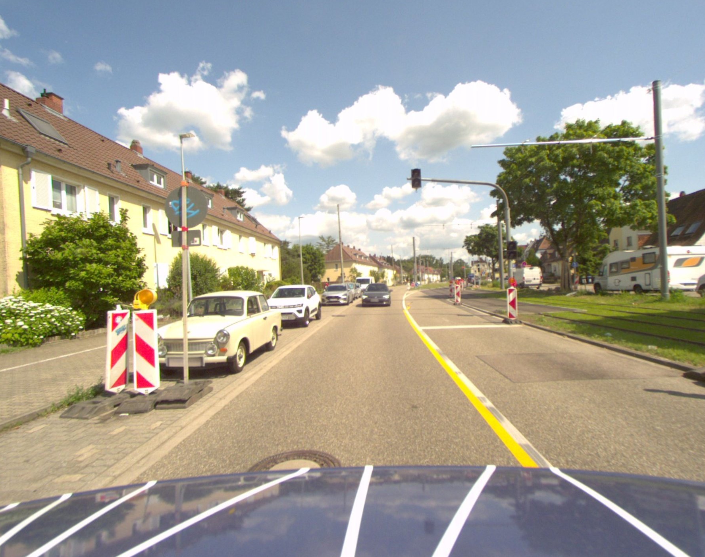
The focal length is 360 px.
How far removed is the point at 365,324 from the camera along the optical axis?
1408cm

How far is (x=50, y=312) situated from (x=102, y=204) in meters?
7.03

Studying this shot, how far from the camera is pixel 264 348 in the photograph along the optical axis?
307 inches

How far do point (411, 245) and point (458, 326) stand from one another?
5855 centimetres

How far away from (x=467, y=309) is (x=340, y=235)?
99.4 ft

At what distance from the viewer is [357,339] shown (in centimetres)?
1045

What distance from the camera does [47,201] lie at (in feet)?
44.2

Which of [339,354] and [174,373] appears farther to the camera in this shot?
[339,354]

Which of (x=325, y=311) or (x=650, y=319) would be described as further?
(x=325, y=311)

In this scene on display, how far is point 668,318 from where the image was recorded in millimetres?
12177

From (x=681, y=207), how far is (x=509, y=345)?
44.8 meters

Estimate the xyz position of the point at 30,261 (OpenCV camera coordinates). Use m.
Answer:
(-10.35, -0.55, 12.22)

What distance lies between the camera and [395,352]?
8.48 meters

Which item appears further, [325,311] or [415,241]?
[415,241]

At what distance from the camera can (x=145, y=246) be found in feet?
60.4

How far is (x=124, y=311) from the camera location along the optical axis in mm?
15093

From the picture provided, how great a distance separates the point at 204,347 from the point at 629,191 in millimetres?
30771

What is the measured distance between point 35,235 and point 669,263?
2514 centimetres

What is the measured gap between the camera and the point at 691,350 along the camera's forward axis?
24.1 ft

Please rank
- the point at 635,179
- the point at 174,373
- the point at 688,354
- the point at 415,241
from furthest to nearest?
the point at 415,241 > the point at 635,179 > the point at 688,354 > the point at 174,373

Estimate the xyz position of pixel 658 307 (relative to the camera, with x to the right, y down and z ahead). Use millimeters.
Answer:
(13540, 1282, 15251)

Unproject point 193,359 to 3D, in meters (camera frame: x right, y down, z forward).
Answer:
(-2.56, 1.32, 5.96)

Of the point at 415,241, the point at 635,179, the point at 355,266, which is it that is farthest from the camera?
the point at 355,266
